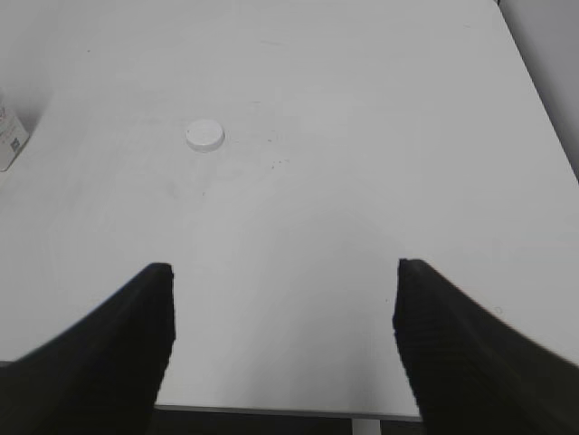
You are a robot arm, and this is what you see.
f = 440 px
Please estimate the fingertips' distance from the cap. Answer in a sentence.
That's about 0.375m.
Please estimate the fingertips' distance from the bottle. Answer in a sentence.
That's about 0.430m.
